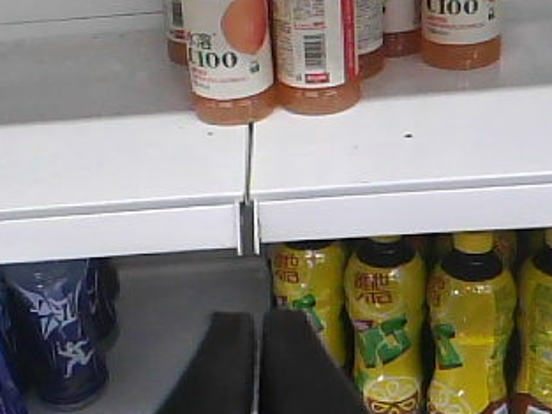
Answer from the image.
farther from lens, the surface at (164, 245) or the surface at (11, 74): surface at (11, 74)
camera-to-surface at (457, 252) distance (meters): 0.68
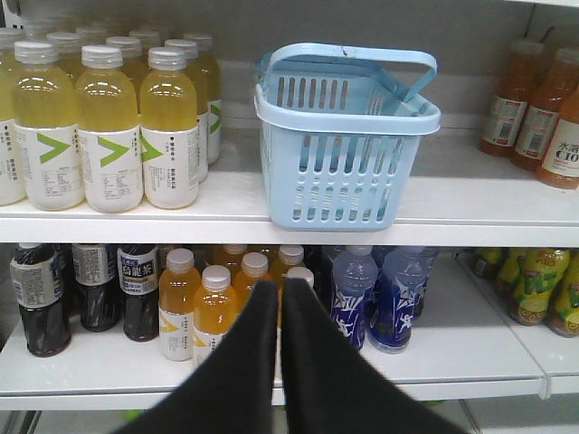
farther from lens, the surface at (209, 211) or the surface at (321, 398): surface at (209, 211)
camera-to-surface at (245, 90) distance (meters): 0.83
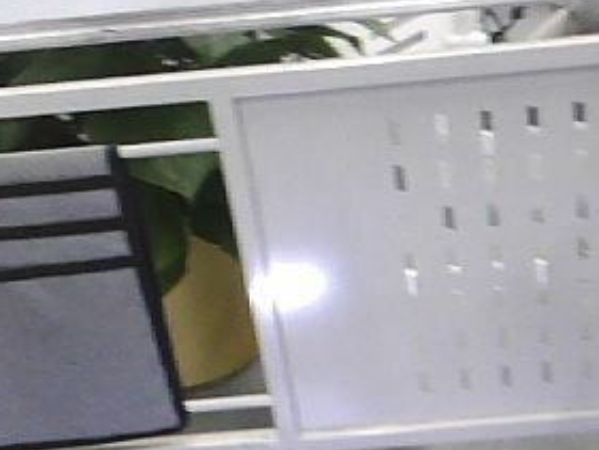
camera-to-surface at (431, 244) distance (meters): 0.96
